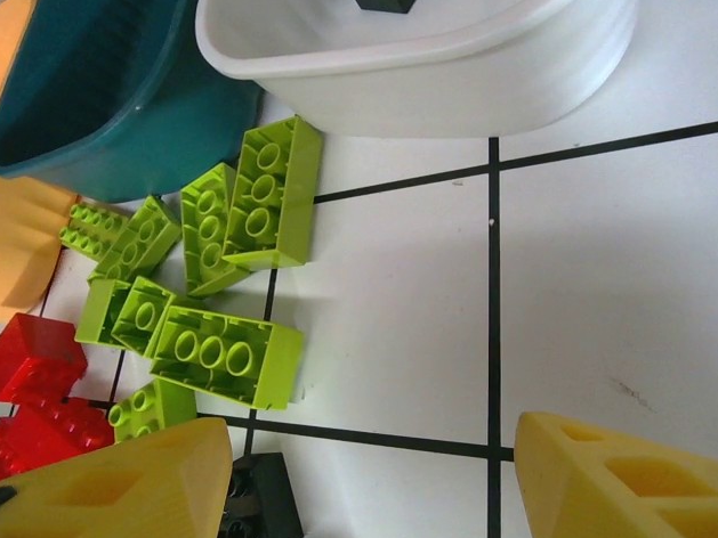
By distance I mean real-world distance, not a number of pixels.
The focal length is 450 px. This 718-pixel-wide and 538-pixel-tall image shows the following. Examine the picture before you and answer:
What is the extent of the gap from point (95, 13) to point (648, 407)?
393 mm

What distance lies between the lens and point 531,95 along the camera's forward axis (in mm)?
139

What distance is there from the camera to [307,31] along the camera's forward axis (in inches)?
8.83

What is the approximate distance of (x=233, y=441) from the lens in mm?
189

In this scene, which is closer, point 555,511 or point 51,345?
point 555,511

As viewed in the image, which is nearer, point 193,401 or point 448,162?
point 448,162

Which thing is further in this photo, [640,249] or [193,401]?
[193,401]

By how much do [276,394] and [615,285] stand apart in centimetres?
12.1

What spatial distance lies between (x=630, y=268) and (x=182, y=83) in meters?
0.186

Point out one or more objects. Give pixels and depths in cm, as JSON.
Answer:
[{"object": "teal tray", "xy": [98, 98], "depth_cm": 31.1}, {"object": "black brick", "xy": [264, 497], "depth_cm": 15.5}]

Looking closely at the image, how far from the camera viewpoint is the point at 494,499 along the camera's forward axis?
13.4cm

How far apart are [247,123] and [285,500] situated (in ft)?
0.579

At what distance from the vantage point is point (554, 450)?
0.074m

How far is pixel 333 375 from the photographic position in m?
0.175

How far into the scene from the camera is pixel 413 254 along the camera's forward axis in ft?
0.570

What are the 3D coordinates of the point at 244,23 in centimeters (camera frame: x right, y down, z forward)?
(-4.9, -10.6, 19.3)

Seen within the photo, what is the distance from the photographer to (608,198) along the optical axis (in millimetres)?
144

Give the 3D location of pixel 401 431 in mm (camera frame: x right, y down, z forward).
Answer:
(15, 56, 154)
